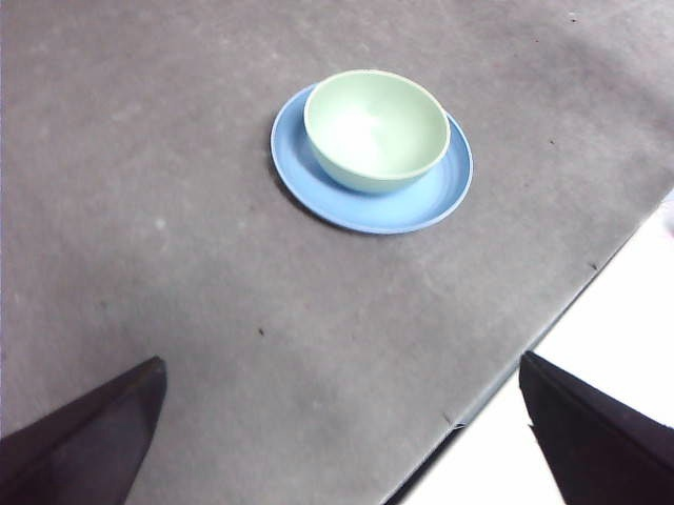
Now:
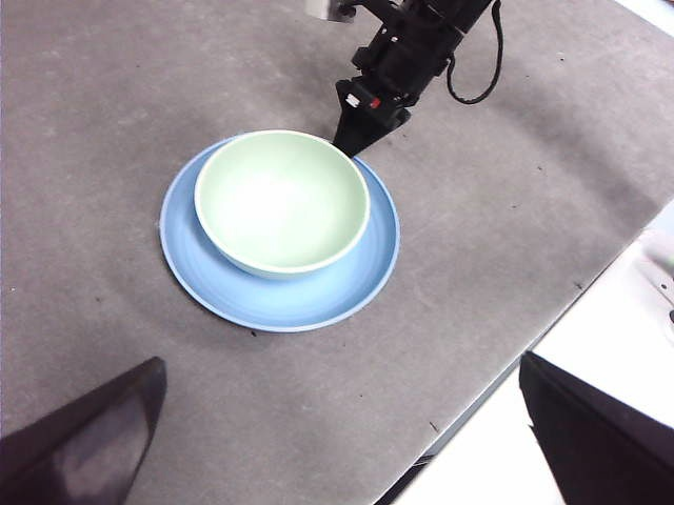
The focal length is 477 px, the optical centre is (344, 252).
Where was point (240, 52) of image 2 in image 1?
[236, 33]
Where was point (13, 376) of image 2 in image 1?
[28, 387]
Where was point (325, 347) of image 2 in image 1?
[336, 343]
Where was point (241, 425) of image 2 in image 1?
[255, 426]
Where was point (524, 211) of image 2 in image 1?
[537, 190]
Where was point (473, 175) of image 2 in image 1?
[482, 153]
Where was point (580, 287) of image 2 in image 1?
[595, 268]
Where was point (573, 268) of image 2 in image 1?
[588, 248]
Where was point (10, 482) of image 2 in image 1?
on the gripper
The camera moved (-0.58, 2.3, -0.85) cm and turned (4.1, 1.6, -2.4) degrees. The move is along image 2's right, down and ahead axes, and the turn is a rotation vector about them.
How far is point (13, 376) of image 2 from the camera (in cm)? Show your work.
Same point in image 1: (28, 387)
Lens distortion: small
Corrected for the turn = (28, 387) rotated by (-4.1, -1.6, 2.4) degrees = (-5, 413)
Shift in y = 413 - 376 = 37 px
Pixels from centre = 413 - 252 = 161 px
Depth = (focal length · move down - pixels from centre · move ahead) / shift = (477 · 2.3 - 161 · (-0.85)) / 37 = (1097.1 - (-136.85)) / 37 = 1233.95 / 37 = 33.4 cm
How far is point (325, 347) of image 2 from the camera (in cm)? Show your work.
Same point in image 1: (336, 343)
Lens distortion: small
Corrected for the turn = (336, 343) rotated by (-4.1, -1.6, 2.4) degrees = (318, 378)
Shift in y = 378 - 347 = 31 px
Pixels from centre = 378 - 252 = 126 px
Depth = (focal length · move down - pixels from centre · move ahead) / shift = (477 · 2.3 - 126 · (-0.85)) / 31 = (1097.1 - (-107.1)) / 31 = 1204.2 / 31 = 38.8 cm
